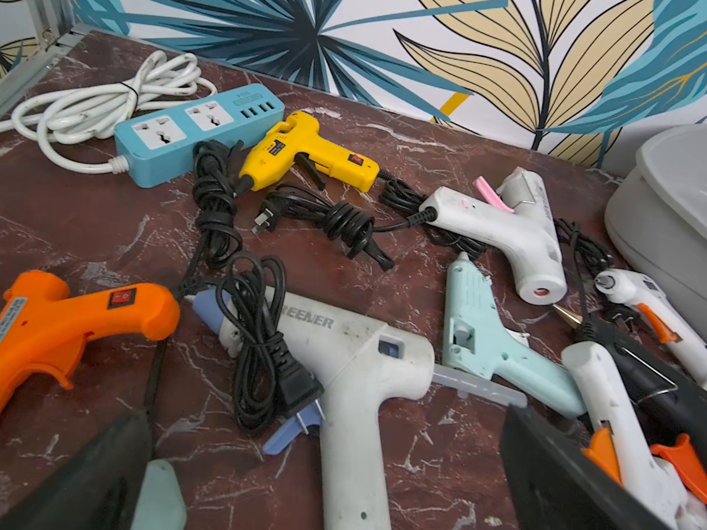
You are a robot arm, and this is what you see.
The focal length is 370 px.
Ignoring left-right and up-down, how far ahead of the fingers along the approach axis is the orange gun at column 38, row 336?

Around 9.4 centimetres

Please estimate the fingertips' distance from the white glue gun at column 630, row 290.

Around 37.1 centimetres

Project the fingertip-to-big off-white glue gun at column 371, row 361 vector onto the approach axis: how long is it?

Around 11.1 centimetres

